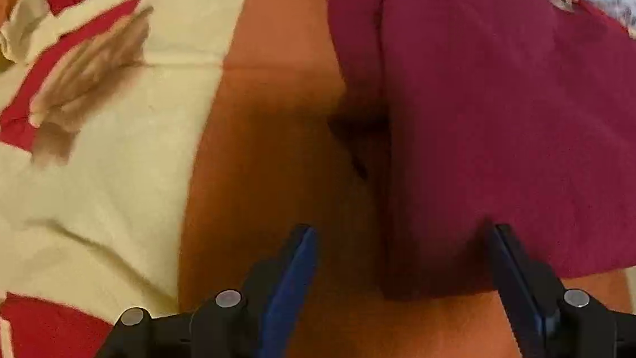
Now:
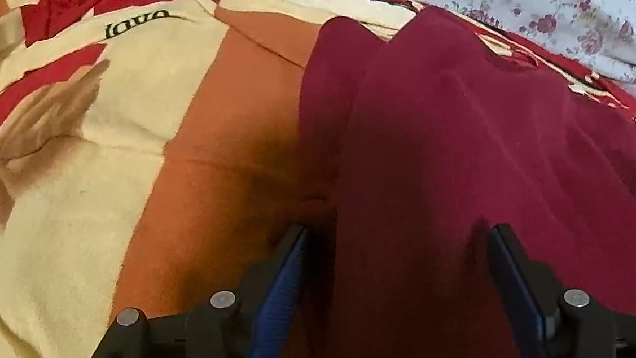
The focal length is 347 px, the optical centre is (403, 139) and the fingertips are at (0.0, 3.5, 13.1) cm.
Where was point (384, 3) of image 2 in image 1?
out of view
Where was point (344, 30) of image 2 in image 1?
out of view
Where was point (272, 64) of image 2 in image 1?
out of view
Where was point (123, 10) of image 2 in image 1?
out of view
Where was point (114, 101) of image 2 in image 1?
[163, 36]
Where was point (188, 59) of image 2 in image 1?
out of view
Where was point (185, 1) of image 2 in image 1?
out of view
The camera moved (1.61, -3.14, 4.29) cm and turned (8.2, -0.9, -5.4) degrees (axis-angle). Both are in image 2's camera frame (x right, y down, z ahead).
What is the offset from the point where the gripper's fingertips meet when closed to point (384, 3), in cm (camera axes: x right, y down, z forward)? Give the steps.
Same point in image 1: out of view, so can't triangulate
Depth ~ 29.7 cm
Right of the camera ~ -1.7 cm
Down from the camera ~ -12.3 cm
From the fingertips = (right, down, depth) - fingertips = (-1.7, -12.3, 29.7) - (0.0, 3.5, 13.1) = (-1.7, -15.8, 16.6) cm
If I closed now, would that point be between the fingertips? no
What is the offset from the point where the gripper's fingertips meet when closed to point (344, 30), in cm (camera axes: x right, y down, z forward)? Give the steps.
Same point in image 1: out of view, so can't triangulate
Depth ~ 19.3 cm
Right of the camera ~ -3.4 cm
Down from the camera ~ -6.4 cm
From the fingertips = (right, down, depth) - fingertips = (-3.4, -6.4, 19.3) - (0.0, 3.5, 13.1) = (-3.4, -9.9, 6.2) cm
If I closed now, would that point be between the fingertips? no
